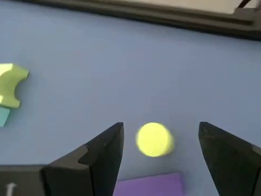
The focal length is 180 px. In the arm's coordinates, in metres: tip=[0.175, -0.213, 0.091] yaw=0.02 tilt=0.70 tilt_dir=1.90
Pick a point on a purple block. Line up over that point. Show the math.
Purple block: at (148, 184)
Where the gripper would land: (175, 140)
Error right in the picture ≈ -0.031 m
Error up in the picture ≈ -0.045 m
Picture right, in the arm's axes = (cos(yaw), sin(yaw)) = (cos(0.02), sin(0.02)) = (1.000, 0.020)
Picture up, in the arm's axes = (-sin(yaw), cos(yaw)) = (-0.020, 1.000)
Move = error right × picture right + error up × picture up = -0.031 × (1.000, 0.020) + (-0.045) × (-0.020, 1.000) = (-0.030, -0.046) m
New position = tip + move = (0.175, -0.213) + (-0.030, -0.046) = (0.145, -0.259) m
Distance to move = √((-0.030)² + (-0.046)²) = 0.055 m
Lined up before moving (within 0.02 m)? 0.055 ≥ 0.02, so no
